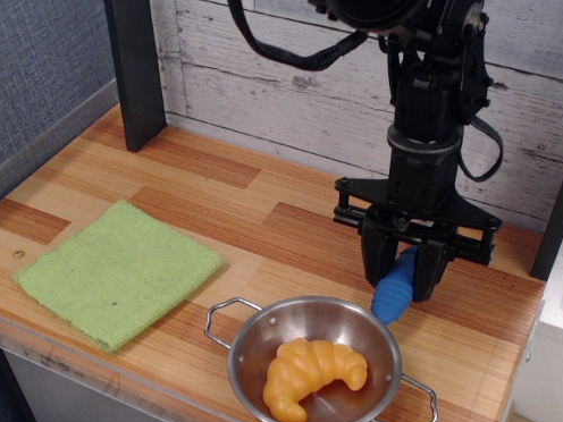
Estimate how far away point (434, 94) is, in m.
0.357
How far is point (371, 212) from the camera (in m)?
0.428
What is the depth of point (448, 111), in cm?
36.6
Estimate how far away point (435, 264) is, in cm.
41.5
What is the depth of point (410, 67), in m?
0.373
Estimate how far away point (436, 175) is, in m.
0.386
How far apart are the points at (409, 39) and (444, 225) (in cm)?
12.8
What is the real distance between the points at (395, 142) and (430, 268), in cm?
8.4
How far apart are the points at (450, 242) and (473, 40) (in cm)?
11.9
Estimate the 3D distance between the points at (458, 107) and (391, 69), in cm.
4.1
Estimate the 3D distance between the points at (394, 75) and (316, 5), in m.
0.080
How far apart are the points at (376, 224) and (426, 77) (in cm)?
9.6
